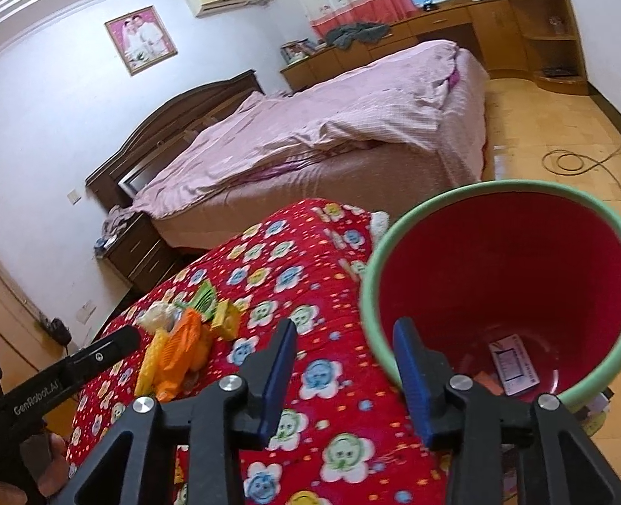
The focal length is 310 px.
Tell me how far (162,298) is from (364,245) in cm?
38.2

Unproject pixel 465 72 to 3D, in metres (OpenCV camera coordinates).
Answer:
(0.759, -0.916, 1.186)

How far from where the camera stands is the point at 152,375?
295 mm

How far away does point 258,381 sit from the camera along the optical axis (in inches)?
3.31

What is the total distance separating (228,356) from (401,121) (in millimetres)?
694

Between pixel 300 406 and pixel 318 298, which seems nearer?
pixel 300 406

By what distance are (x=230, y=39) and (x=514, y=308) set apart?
3565 mm

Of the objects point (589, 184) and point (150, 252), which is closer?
point (589, 184)

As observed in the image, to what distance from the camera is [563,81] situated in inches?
52.84

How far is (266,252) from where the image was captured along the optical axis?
0.44 metres

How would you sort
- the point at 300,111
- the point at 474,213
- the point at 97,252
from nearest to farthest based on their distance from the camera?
the point at 474,213, the point at 300,111, the point at 97,252

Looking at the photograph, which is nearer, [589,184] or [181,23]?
[589,184]

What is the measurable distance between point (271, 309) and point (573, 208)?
0.33 m

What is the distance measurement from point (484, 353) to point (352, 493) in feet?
0.99

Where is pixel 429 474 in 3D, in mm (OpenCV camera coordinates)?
(69, 139, 140)

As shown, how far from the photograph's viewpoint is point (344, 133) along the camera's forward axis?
0.82m

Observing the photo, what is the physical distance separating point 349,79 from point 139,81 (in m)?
1.80

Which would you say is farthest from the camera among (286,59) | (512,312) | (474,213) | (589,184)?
(286,59)

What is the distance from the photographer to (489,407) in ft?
0.20

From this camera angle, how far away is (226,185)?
1.29 metres

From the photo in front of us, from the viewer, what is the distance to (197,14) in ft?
7.44

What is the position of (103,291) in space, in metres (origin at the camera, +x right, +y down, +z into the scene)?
(-1.573, 0.289, 1.893)

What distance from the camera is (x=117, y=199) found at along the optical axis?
6.439ft
